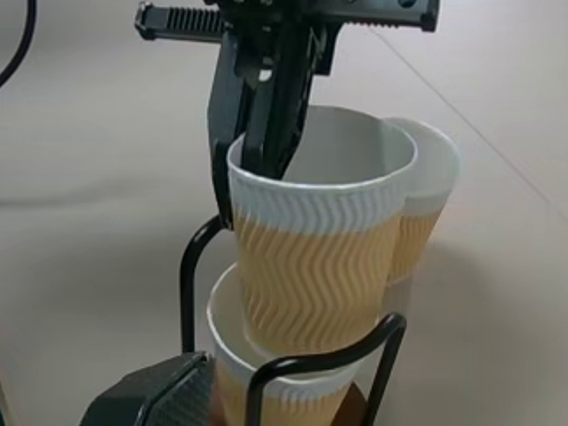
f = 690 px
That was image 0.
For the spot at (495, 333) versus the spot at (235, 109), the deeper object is the spot at (495, 333).
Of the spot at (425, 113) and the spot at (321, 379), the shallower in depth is the spot at (321, 379).
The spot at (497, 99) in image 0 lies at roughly 62.4 centimetres from the camera.
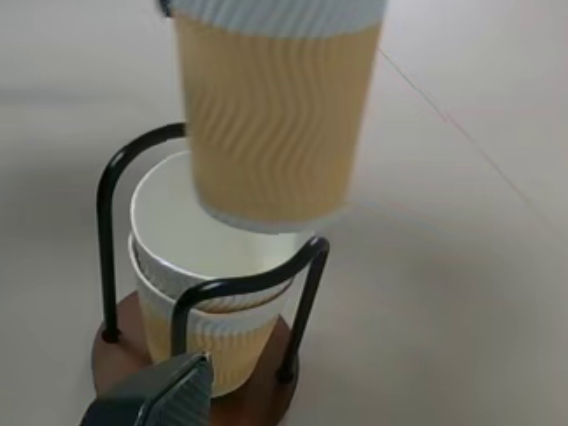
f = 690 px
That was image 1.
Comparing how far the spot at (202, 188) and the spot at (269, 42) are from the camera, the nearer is the spot at (269, 42).
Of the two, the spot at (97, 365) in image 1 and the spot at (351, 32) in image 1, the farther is the spot at (97, 365) in image 1.
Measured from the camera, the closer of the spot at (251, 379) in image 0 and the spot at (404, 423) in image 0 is the spot at (251, 379) in image 0.
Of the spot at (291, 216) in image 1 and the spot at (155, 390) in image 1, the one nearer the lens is the spot at (155, 390) in image 1.
